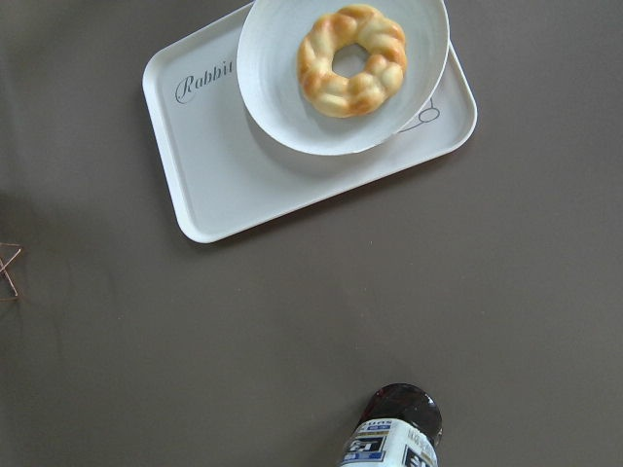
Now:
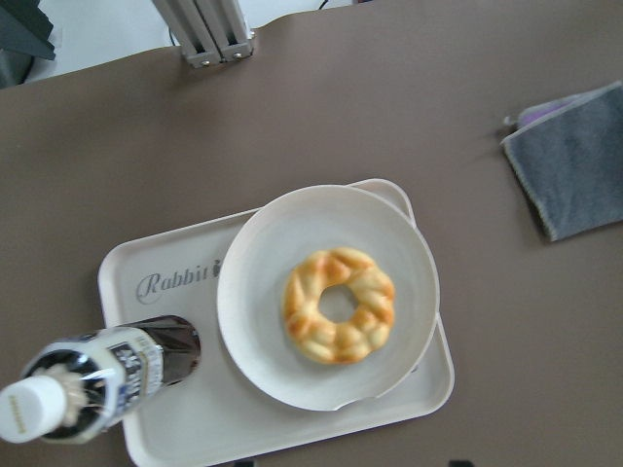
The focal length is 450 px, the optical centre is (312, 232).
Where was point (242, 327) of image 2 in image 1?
[266, 103]
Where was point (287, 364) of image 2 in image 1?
[310, 131]
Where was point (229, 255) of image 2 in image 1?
[243, 36]
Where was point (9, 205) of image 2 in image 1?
[72, 48]
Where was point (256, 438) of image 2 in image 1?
[288, 204]
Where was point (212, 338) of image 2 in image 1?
[242, 121]
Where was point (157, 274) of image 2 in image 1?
[190, 76]
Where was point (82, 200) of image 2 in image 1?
[126, 30]
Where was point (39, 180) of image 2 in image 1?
[92, 22]
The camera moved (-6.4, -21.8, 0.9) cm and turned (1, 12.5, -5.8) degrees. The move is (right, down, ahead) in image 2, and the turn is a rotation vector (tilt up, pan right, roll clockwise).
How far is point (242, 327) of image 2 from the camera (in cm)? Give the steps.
In image 1: (266, 103)
Lens distortion: small
Without the rotation = (266, 103) rotated by (-1, -12.5, 5.8) degrees = (177, 97)
Parallax in y = 97 - 327 = -230 px
Pixels from centre = 97 - 232 = -135 px
Depth = (focal length * move down - pixels from centre * move ahead) / parallax = (450 * (-21.8) - (-135) * 0.9) / (-230) = (-9810 - (-121.5)) / (-230) = -9688.5 / (-230) = 42.1 cm
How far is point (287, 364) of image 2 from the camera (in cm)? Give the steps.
In image 1: (310, 131)
Lens distortion: small
Without the rotation = (310, 131) rotated by (-1, -12.5, 5.8) degrees = (221, 132)
Parallax in y = 132 - 364 = -232 px
Pixels from centre = 132 - 232 = -100 px
Depth = (focal length * move down - pixels from centre * move ahead) / parallax = (450 * (-21.8) - (-100) * 0.9) / (-232) = (-9810 - (-90)) / (-232) = -9720 / (-232) = 41.9 cm
